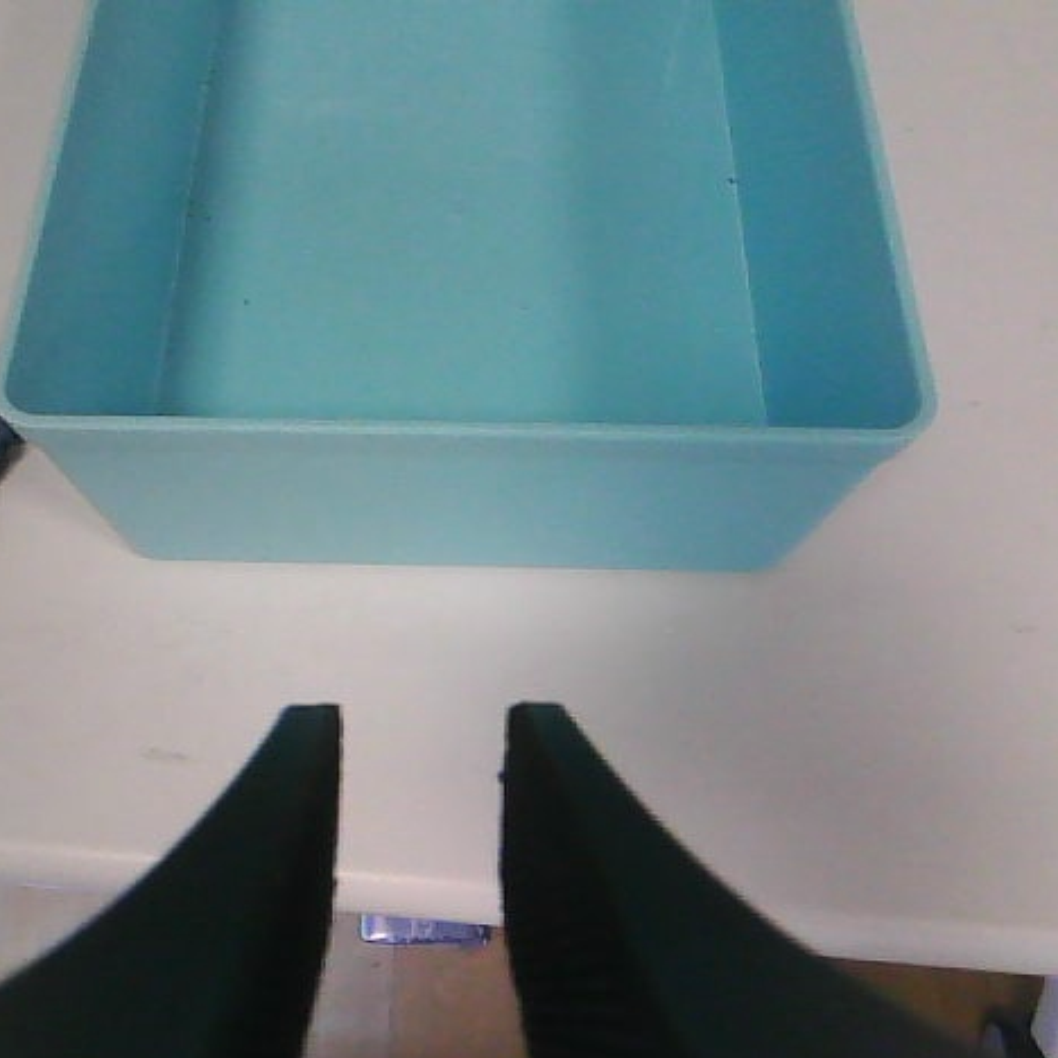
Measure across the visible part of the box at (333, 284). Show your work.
True span ≈ 23.0 cm
Edges: (23, 284), (907, 284)
Span in pixels = 907 − 23 = 884 px
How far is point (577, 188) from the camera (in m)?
0.43
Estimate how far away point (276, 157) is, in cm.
44.1
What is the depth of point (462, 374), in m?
0.39
